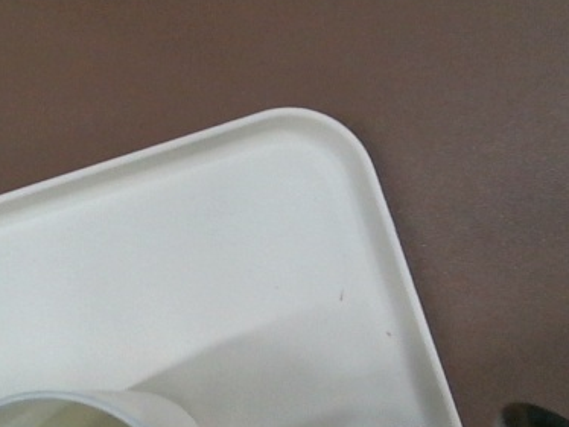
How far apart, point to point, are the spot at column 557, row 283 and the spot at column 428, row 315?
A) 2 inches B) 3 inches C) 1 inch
A

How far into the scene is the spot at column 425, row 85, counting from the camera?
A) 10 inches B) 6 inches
A

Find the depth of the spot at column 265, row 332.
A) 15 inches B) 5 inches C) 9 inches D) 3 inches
C

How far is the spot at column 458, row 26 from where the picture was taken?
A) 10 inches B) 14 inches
A

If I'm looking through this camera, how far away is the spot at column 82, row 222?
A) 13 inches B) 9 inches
B

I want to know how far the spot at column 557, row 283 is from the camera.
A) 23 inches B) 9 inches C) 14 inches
B

